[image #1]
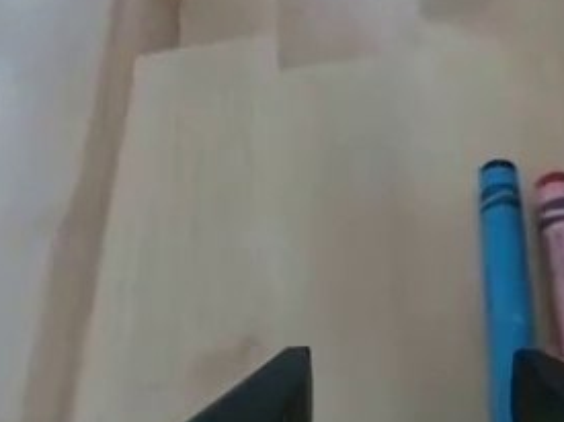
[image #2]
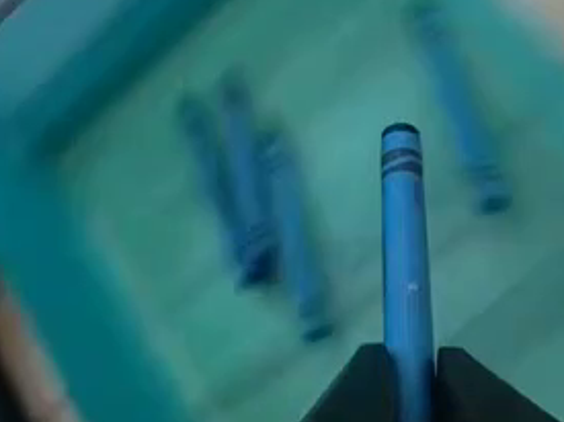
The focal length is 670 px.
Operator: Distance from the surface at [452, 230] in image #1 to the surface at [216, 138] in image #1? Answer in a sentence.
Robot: The distance from the surface at [216, 138] in image #1 to the surface at [452, 230] in image #1 is 6.8 centimeters.
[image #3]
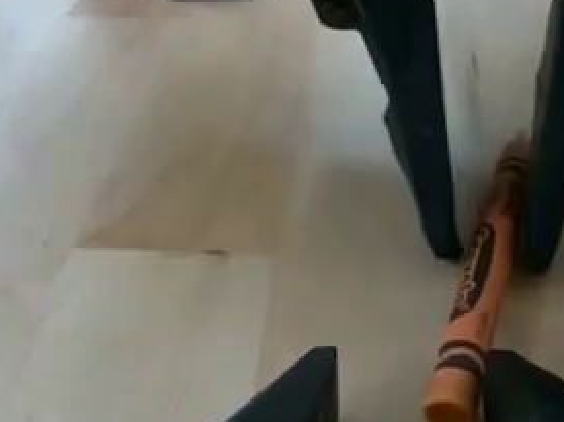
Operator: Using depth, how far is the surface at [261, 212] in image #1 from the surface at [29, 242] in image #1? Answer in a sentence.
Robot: The surface at [261, 212] in image #1 and the surface at [29, 242] in image #1 sit about 5.6 centimeters from each other.
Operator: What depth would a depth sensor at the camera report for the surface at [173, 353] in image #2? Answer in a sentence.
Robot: The surface at [173, 353] in image #2 sits 27.8 centimeters from the camera.
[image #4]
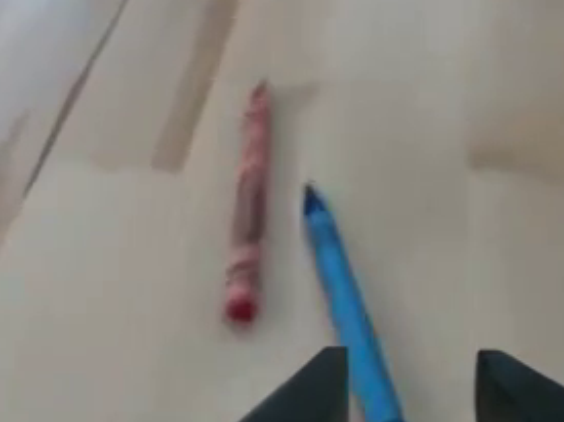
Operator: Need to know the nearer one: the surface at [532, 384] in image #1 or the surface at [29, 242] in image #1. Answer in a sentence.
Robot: Checking the surface at [532, 384] in image #1 against the surface at [29, 242] in image #1, the one with less depth is the surface at [532, 384] in image #1.
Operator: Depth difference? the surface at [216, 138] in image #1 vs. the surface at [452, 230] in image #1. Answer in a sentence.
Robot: The depth gap between the surface at [452, 230] in image #1 and the farther surface at [216, 138] in image #1 is 3.6 centimeters.
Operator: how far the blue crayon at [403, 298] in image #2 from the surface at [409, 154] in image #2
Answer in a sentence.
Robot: Measured in 3D, the distance from the blue crayon at [403, 298] in image #2 to the surface at [409, 154] in image #2 is 3.3 centimeters.
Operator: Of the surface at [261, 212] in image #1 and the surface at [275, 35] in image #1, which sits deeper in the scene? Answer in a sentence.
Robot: Of the pair the surface at [261, 212] in image #1 and the surface at [275, 35] in image #1, the one farther out is the surface at [275, 35] in image #1.
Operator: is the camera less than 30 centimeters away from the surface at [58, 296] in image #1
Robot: yes
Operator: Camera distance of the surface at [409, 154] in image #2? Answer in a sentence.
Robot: Seen from the camera, the surface at [409, 154] in image #2 lies at a depth of 12.6 centimeters.
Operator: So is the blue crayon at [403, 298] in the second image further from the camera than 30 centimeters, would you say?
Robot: no
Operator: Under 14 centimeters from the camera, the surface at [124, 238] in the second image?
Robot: no
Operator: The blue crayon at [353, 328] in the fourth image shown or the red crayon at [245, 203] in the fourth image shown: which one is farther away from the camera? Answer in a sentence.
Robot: When the blue crayon at [353, 328] in the fourth image shown and the red crayon at [245, 203] in the fourth image shown are compared by camera distance, the farther is the red crayon.
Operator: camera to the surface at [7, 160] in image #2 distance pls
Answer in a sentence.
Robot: Along the camera's viewing axis, the surface at [7, 160] in image #2 is 29.3 centimeters out.
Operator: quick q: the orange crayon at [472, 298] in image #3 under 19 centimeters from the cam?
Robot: yes
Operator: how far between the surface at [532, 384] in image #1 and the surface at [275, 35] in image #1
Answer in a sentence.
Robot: The vector from the surface at [532, 384] in image #1 to the surface at [275, 35] in image #1 has a length of 14.2 centimeters.
